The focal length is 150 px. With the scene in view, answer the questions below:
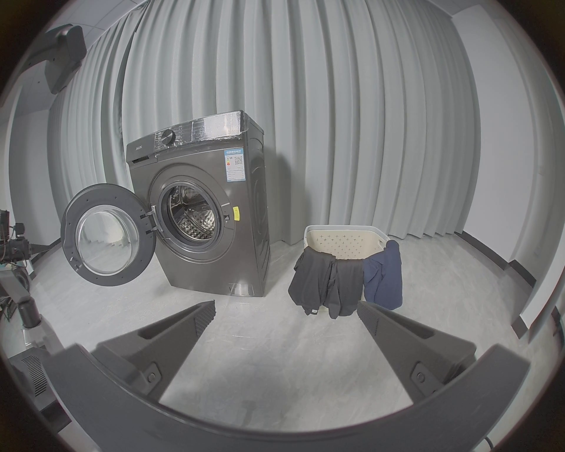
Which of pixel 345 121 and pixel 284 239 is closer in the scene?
pixel 345 121

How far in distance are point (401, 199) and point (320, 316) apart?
1.163 meters

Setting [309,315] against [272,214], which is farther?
[272,214]

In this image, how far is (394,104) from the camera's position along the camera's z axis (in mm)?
772

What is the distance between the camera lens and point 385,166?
1.005 meters

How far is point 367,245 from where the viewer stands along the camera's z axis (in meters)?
0.748

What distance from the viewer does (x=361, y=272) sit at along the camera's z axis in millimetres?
511

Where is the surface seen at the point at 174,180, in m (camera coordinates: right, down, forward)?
(-0.430, -0.182, 0.520)

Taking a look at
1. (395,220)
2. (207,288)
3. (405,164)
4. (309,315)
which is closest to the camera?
(309,315)

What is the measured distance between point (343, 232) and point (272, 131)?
795 millimetres

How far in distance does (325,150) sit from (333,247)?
630 mm

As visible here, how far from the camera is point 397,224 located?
1.205 metres

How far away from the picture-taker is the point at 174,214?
2.285 ft

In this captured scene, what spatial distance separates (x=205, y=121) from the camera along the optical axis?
42.6 cm

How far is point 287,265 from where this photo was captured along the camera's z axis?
3.344 ft

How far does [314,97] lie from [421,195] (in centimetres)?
121.4

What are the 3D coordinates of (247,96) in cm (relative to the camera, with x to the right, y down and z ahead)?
(-23.8, -87.5, 82.8)

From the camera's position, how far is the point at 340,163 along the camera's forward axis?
100.4 centimetres

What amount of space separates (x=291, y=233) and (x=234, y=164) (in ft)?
2.553

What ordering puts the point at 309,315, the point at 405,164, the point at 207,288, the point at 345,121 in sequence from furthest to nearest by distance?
the point at 405,164
the point at 345,121
the point at 207,288
the point at 309,315

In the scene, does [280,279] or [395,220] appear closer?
[280,279]

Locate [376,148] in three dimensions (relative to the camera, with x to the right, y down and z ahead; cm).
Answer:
(65.6, -54.8, 90.7)

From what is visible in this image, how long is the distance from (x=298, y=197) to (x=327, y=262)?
680mm
